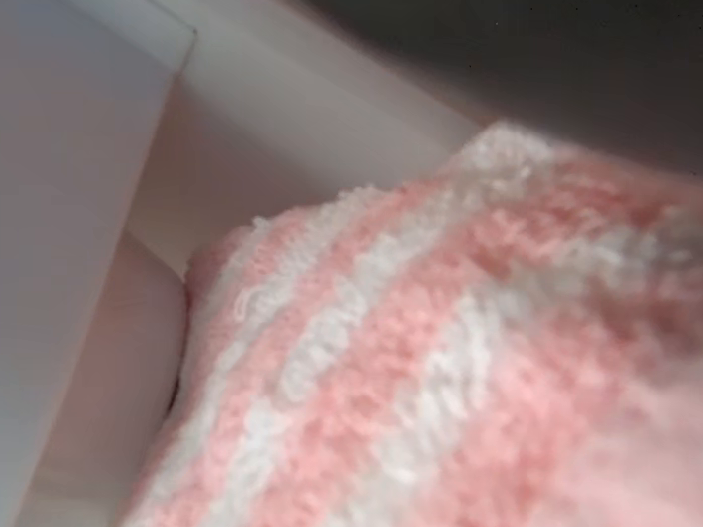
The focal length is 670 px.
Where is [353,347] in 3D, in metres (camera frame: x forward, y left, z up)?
(0.066, 0.000, -0.008)

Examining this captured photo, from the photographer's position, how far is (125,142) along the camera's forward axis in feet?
0.309

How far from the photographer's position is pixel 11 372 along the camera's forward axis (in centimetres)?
6.9

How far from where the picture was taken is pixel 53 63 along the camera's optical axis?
9.6 cm

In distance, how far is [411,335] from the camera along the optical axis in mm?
62

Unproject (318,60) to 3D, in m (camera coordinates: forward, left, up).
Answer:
(0.112, 0.006, 0.032)

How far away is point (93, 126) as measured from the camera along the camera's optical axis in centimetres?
9.3

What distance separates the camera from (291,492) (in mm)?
63

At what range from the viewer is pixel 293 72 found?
0.368 feet

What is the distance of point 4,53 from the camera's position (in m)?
0.091

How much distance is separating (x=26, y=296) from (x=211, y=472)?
2.8cm

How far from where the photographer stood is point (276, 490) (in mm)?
64

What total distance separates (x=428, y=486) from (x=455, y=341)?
0.038 ft

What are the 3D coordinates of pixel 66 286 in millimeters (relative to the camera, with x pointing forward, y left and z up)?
(75, 34, -2)

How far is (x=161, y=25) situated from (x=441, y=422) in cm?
8.1
